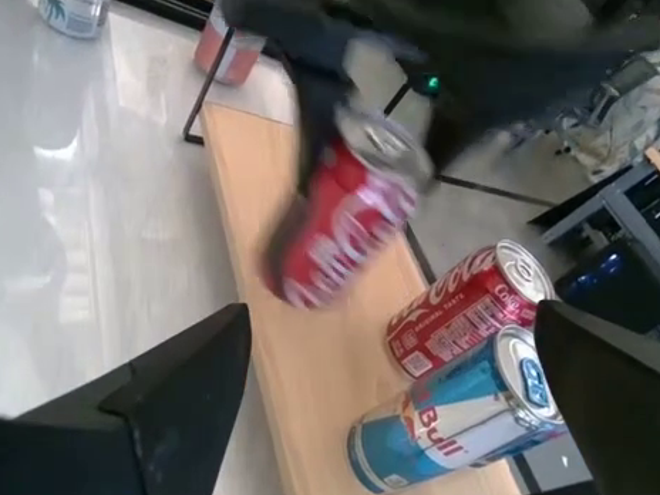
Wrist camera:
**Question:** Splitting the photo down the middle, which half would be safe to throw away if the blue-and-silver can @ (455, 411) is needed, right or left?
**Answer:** left

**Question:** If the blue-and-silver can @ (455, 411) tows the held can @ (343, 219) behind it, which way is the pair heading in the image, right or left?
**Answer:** right

